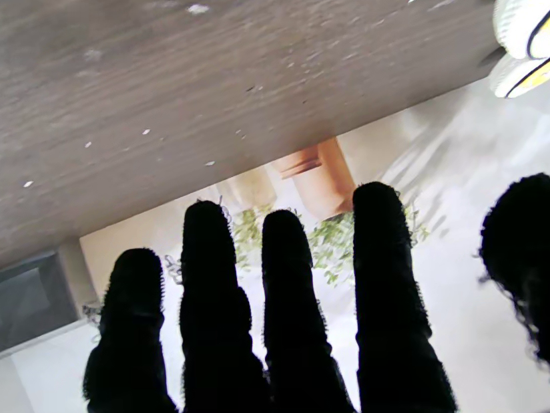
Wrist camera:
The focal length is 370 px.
Looking at this photo, what's the depth of pixel column 342, row 264 (cm)? -> Approximately 54.2 centimeters
Pixel column 477, row 167 is how far from the camera (cm)? -> Approximately 54.1 centimeters
how far is pixel column 309, row 162 from pixel column 7, row 377 in real life
[cm] -> Approximately 52.6 centimeters
What's the depth of pixel column 9, row 411 in this frame (cm)? -> Approximately 50.3 centimeters
Find the real distance, not the image one, between pixel column 9, row 411 and pixel column 477, row 167. [cm] -> Approximately 75.7 centimeters
Is pixel column 534, row 381 in excess of 81 centimeters from the lens? Return a boolean. -> False
depth from camera for pixel column 309, row 162
[cm] -> Approximately 53.6 centimeters
